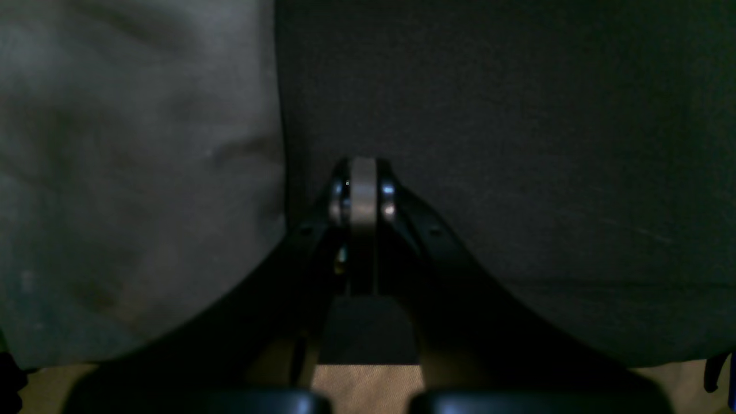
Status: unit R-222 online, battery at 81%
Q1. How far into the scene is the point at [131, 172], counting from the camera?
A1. 17.4 centimetres

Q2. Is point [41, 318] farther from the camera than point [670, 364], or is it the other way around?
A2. Point [670, 364]

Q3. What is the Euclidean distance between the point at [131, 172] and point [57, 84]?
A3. 5.8 centimetres

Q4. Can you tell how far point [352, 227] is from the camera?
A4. 9.1 centimetres

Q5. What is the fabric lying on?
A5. The fabric is lying on a light brown surface.

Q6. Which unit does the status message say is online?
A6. The unit that is online is R-222.

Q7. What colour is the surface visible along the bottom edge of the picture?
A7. Light brown

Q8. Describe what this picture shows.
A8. A close view from above of dark fabric with a greyish section on the left, spread over a light brown surface, with dark gripper fingers in the foreground.

